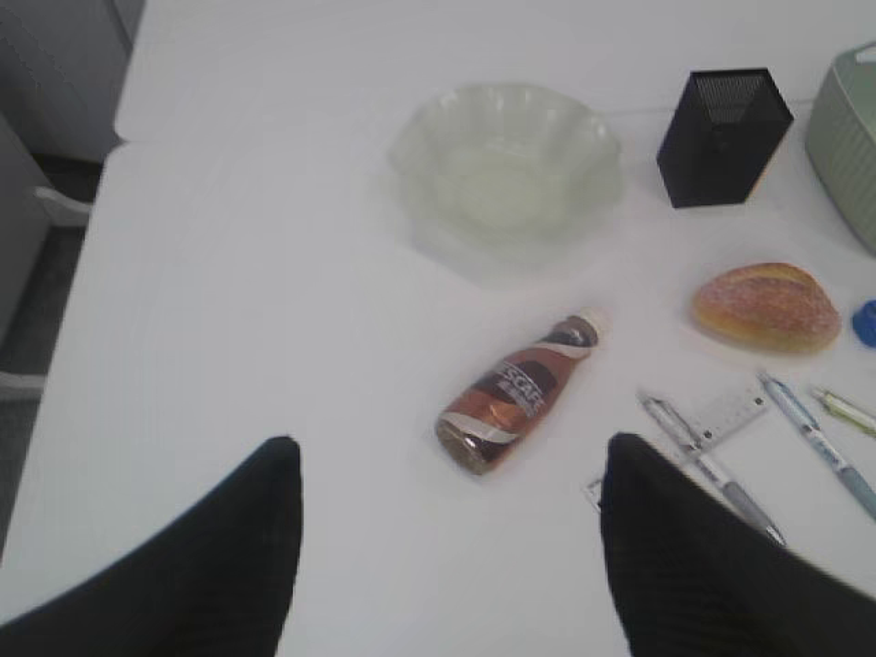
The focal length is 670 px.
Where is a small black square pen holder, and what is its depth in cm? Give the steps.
Position in the image: (704, 163)
Edges: (673, 119), (770, 158)
Apparent span = √((770 - 673)² + (158 - 119)²) = 105 px
Real span ≈ 9.1 cm
Depth = focal length × real span / apparent span = 670 × 9.1 / 105 = 58.1 cm
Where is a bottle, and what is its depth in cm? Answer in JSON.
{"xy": [503, 407], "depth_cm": 48.3}
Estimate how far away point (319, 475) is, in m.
0.516
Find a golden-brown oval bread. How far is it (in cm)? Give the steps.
Position in the image: (764, 307)
Edges: (767, 263), (767, 348)
Apparent span = 348 - 263 = 85 px
Real span ≈ 6.9 cm
Depth = focal length × real span / apparent span = 670 × 6.9 / 85 = 54.4 cm
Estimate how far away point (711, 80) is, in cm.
61.2
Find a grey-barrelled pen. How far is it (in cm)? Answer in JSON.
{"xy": [659, 407], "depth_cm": 54.0}
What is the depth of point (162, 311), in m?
0.594
